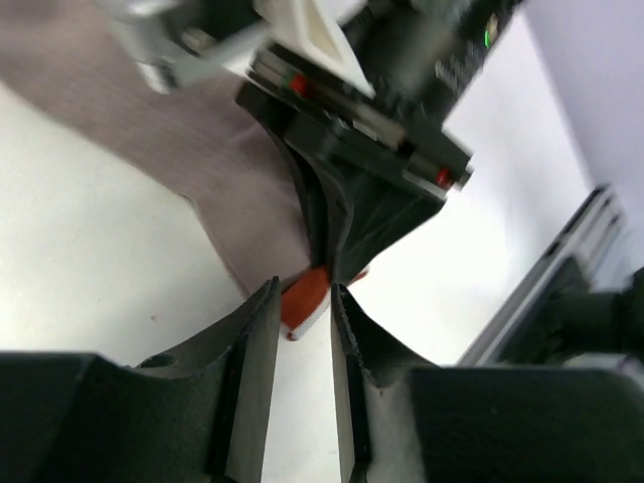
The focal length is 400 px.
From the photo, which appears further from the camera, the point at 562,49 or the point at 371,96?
the point at 562,49

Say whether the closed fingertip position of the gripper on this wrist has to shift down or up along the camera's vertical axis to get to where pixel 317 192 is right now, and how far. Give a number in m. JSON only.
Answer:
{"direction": "up", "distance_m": 0.044}

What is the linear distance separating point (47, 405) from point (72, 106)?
200 mm

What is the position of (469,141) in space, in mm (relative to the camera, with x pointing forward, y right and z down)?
(388, 147, -102)

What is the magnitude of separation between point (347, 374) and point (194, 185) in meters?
0.173

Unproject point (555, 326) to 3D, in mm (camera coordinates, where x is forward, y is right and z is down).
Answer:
(388, 234, 82)

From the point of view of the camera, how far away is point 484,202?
1.268 ft

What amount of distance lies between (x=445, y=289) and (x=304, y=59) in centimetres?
23.8

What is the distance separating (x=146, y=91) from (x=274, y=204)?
0.306 ft

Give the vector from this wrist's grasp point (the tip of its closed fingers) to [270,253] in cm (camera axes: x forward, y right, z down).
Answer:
(8.8, -2.4, -1.2)

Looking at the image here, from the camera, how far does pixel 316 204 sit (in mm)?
209

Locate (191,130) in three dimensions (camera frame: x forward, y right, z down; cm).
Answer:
(22.0, -7.2, -6.4)

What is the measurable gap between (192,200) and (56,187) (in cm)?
6.3

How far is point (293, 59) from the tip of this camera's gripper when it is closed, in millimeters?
88

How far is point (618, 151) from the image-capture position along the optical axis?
0.544 meters

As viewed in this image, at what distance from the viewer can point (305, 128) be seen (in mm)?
142

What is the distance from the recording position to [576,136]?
563 millimetres

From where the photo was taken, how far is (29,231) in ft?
0.557

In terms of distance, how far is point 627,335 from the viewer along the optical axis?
1.105 feet

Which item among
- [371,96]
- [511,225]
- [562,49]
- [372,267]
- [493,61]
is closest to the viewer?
[371,96]

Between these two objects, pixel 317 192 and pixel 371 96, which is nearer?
pixel 371 96

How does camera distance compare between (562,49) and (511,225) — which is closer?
(511,225)

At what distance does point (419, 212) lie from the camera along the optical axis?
8.22 inches

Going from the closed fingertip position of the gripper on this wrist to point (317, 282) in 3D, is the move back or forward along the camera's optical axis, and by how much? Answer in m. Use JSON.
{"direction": "forward", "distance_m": 0.075}

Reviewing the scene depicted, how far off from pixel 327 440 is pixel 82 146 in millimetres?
211

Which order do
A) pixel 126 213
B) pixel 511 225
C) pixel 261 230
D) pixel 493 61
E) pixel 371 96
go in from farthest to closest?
pixel 493 61 → pixel 511 225 → pixel 261 230 → pixel 126 213 → pixel 371 96

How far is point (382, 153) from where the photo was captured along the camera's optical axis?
0.151 metres
